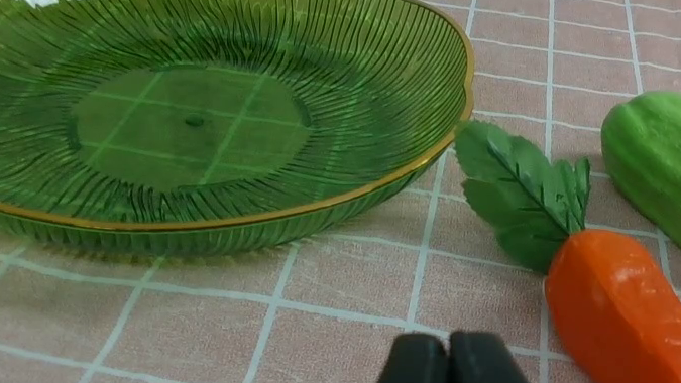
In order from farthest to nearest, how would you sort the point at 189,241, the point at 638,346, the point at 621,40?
1. the point at 621,40
2. the point at 189,241
3. the point at 638,346

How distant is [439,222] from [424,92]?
7.9 centimetres

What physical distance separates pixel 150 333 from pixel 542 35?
31.3 cm

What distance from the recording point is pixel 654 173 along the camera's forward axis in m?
0.363

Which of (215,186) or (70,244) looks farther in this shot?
(215,186)

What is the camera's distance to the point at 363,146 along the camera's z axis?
1.362 ft

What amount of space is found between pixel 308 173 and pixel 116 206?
8.0 centimetres

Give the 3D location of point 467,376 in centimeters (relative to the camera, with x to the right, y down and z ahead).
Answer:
(1.4, 2.0, 10.0)

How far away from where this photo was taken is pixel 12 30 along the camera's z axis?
1.427 ft

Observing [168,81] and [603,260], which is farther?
[168,81]

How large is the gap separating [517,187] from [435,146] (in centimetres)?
3.9

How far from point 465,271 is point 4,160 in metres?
0.193

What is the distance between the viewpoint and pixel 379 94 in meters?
0.446

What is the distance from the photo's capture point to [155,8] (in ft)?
1.553

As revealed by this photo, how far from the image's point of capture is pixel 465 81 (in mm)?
389

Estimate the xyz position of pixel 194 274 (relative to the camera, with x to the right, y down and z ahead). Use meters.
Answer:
(-0.053, 0.030, 0.342)

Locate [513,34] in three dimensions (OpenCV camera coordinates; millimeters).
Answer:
(101, -92, 529)

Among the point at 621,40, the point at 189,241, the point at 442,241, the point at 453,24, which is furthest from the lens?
the point at 621,40

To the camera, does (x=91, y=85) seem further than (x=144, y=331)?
Yes

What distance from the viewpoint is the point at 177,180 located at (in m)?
0.391

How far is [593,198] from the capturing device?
1.301ft

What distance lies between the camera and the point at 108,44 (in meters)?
0.461

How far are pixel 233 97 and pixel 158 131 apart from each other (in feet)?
0.146
